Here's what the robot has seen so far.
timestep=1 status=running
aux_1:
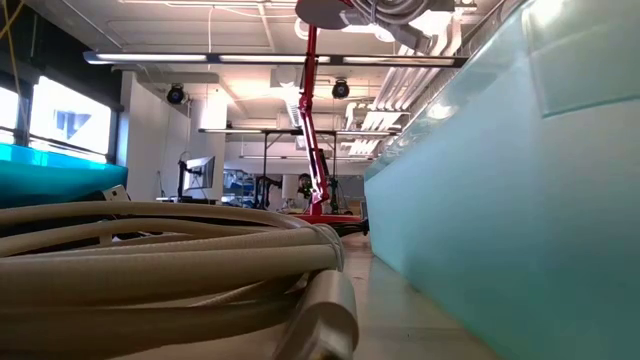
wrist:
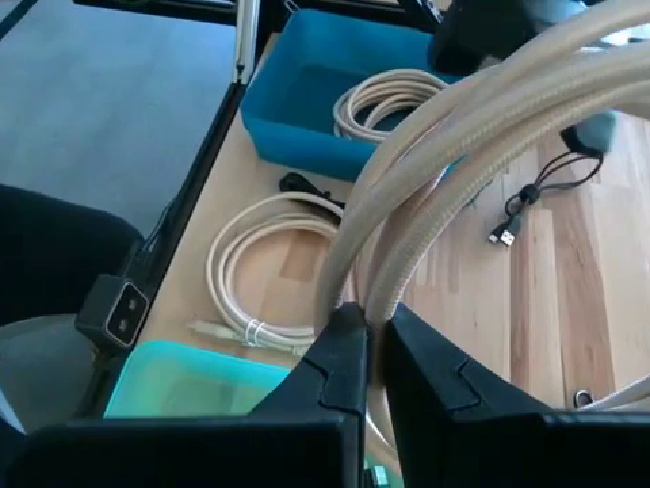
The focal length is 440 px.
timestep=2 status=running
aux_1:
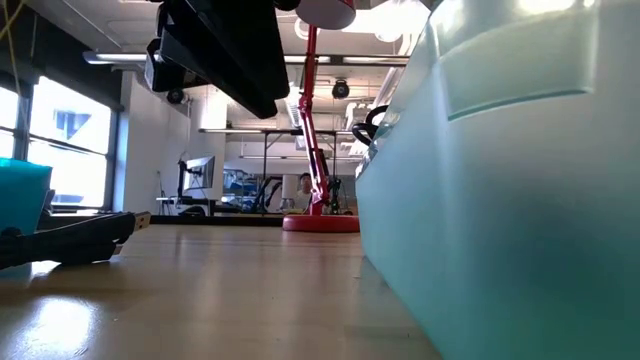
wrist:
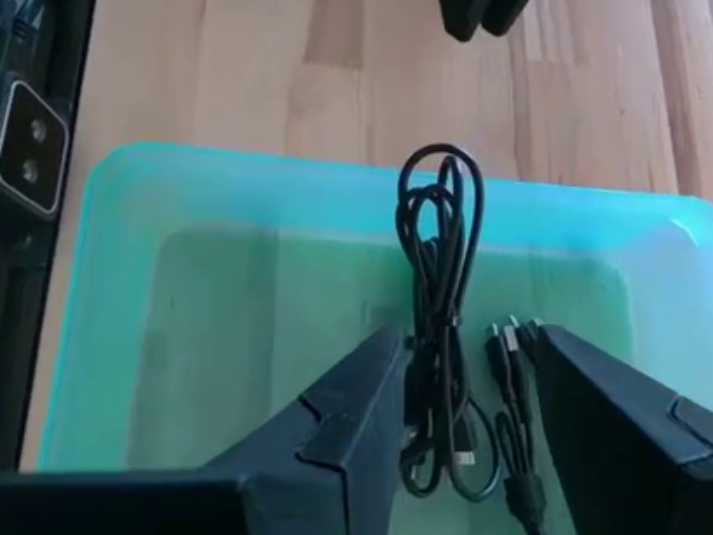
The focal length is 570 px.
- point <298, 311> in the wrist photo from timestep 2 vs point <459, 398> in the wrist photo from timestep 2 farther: Point <298, 311> in the wrist photo from timestep 2
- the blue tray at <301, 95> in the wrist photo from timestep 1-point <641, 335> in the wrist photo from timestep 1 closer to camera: Point <641, 335> in the wrist photo from timestep 1
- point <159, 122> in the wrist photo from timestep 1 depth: 157.6 cm
